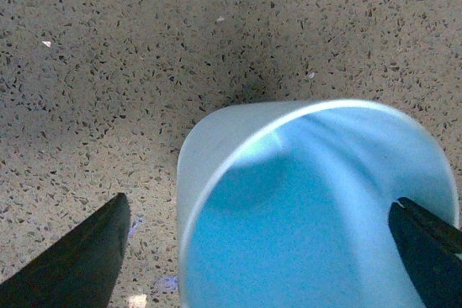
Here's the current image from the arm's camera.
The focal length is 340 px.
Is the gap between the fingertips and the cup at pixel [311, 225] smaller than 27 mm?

nope

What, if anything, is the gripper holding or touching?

The right finger overlaps the rim of the cup in view, but it is not clear whether the gripper is touching or holding it.

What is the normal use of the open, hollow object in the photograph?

It is normally used for holding drinks.

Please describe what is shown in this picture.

The picture shows a pale blue and white cup, open towards the camera, against a speckled grey-brown surface, with two dark gripper fingers at the lower edges.

